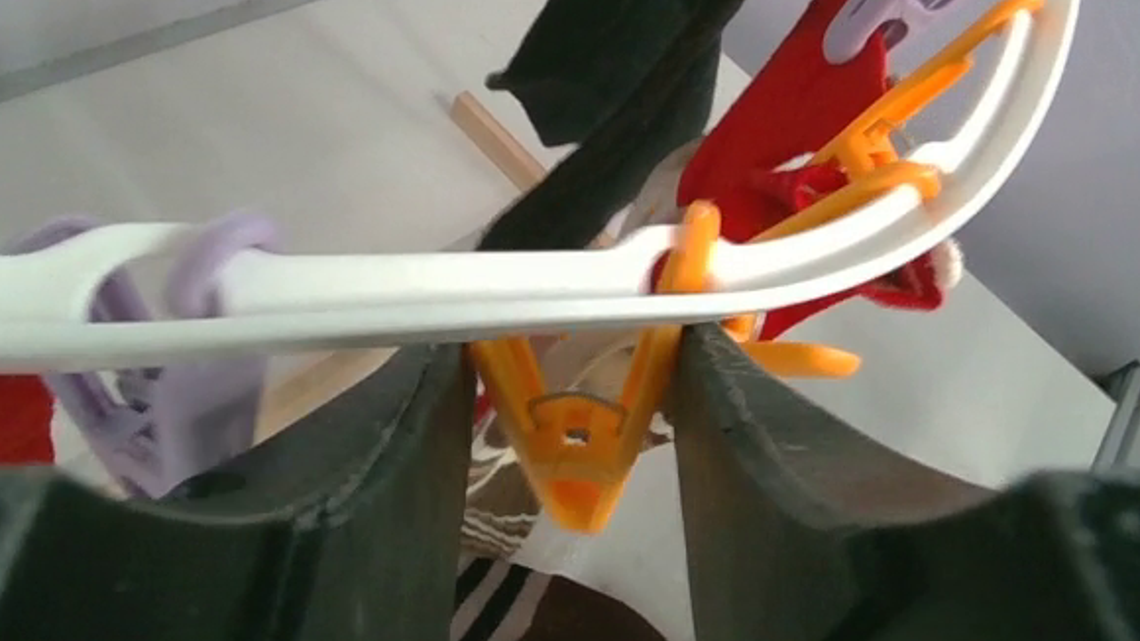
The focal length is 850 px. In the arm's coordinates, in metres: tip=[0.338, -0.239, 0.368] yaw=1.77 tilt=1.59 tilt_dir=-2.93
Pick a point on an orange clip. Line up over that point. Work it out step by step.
Orange clip: pixel (590, 441)
Spot straight below the gripper: below the image
Offset right in the image: about 0.002 m
Offset up in the image: about -0.025 m, after correcting for the viewing angle (in raw pixels, the point is above the landing spot)
Image right, in the arm's axes = (cos(yaw), sin(yaw)) = (cos(1.77), sin(1.77)) = (-0.198, 0.980)
Image up, in the arm's axes = (-sin(yaw), cos(yaw)) = (-0.980, -0.198)
Move = offset right * image right + offset up * image up = 0.002 * (-0.198, 0.980) + (-0.025) * (-0.980, -0.198) = (0.024, 0.007) m
Goal = tip + move = (0.338, -0.239) + (0.024, 0.007) = (0.362, -0.232) m
Distance to move = sqrt(0.024^2 + 0.007^2) = 0.025 m
Lined up already (within 0.02 m)? 0.025 >= 0.02, so no
